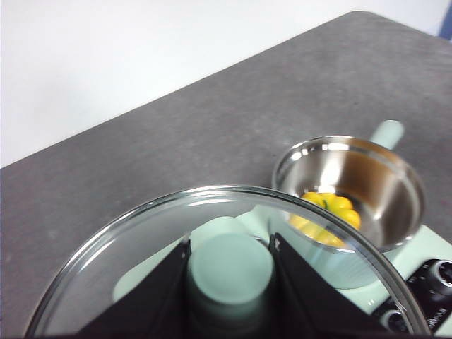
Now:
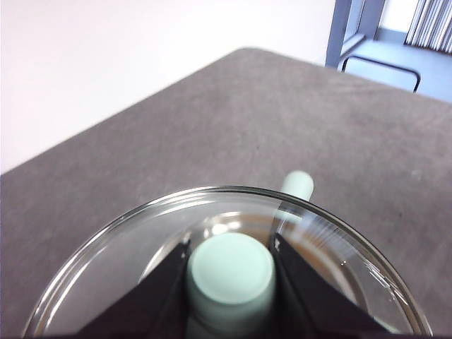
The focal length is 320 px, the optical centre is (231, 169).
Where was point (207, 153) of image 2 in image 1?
[311, 103]
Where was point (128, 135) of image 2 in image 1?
[248, 80]
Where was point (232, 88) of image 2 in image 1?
[340, 49]
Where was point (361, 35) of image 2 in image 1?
out of view
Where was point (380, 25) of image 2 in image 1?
out of view
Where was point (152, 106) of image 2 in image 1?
[268, 58]
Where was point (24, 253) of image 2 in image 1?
[178, 152]
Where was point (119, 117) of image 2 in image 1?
[241, 65]
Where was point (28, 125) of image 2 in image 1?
[180, 63]
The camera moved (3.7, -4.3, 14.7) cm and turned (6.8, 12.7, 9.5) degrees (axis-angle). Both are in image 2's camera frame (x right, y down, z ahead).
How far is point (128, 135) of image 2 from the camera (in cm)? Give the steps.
Match in image 1: (248, 80)
Lens distortion: small
Without the rotation = (248, 80) rotated by (-6.8, -12.7, -9.5) degrees = (165, 123)
Shift in x = 165 − 128 = 37 px
Pixels from centre = 165 − 231 = -66 px
Depth = (focal length × move right − pixels from centre × move ahead) / shift = (320 × 3.7 − (-66) × 14.7) / 37 = (1184 − (-970.2)) / 37 = 2154.2 / 37 = 58.2 cm
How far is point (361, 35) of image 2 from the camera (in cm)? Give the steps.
Match in image 1: out of view, so can't triangulate
Depth by eye ≈ 311.4 cm
